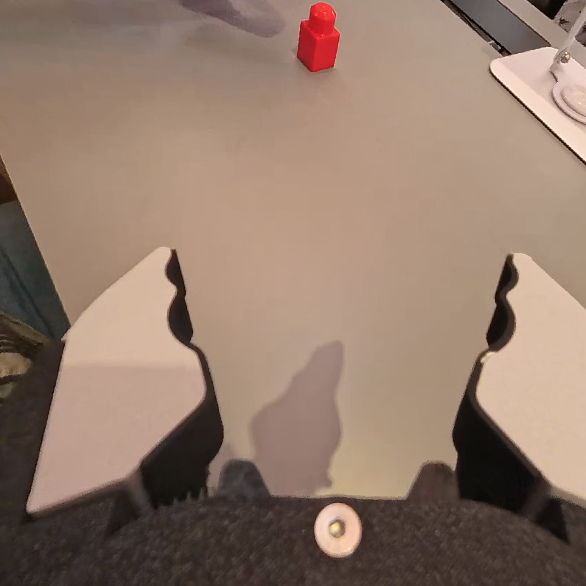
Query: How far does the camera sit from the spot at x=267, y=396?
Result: 10 in
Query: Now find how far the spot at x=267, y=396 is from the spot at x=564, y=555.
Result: 9 in
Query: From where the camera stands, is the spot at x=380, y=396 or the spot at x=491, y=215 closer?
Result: the spot at x=380, y=396
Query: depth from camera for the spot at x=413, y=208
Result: 13 in
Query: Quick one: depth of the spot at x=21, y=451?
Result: 3 in
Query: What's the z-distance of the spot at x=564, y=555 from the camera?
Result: 2 in
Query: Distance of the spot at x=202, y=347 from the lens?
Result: 10 in
